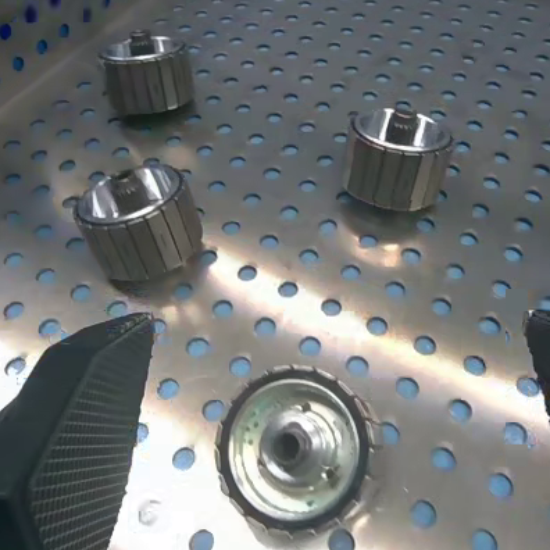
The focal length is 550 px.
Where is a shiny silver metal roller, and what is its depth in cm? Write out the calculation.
Pixel: (149, 79)
Endpoints: (105, 79), (189, 63)
Apparent span = sqrt((189 - 105)^2 + (79 - 63)^2) = 86 px
True span ≈ 3.6 cm
Distance = focal length * true span / apparent span = 550 * 3.6 / 86 = 23.0 cm
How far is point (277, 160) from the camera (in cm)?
22.9
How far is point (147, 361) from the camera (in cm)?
9.9
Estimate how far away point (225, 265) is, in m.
0.196
